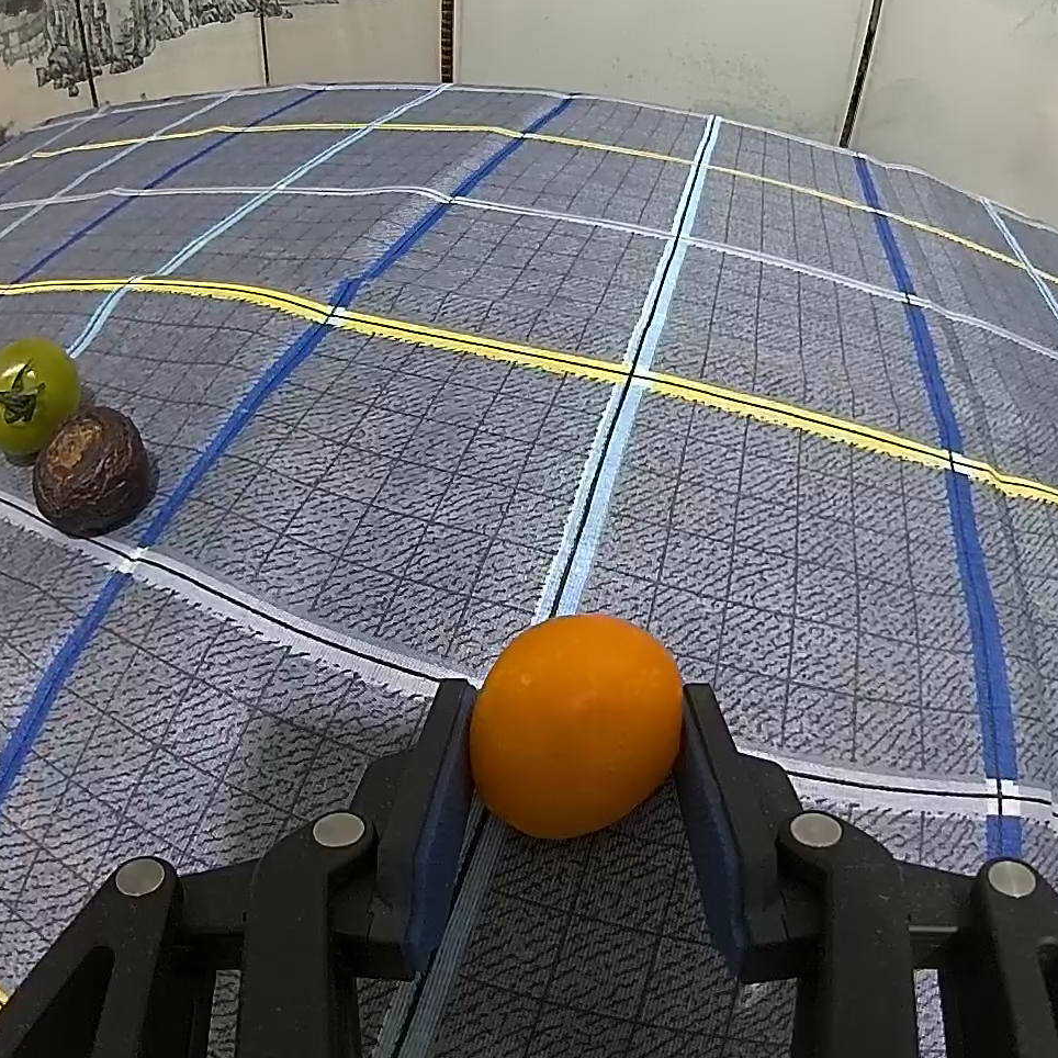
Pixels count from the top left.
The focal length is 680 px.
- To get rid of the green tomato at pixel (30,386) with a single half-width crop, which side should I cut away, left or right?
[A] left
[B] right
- [A] left
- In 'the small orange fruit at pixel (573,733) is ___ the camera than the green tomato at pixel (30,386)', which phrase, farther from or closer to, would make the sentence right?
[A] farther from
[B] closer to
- [B] closer to
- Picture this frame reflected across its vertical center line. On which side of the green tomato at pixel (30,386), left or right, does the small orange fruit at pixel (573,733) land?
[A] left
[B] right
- [A] left
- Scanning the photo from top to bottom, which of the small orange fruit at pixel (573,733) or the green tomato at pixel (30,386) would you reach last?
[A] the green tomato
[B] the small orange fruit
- [B] the small orange fruit
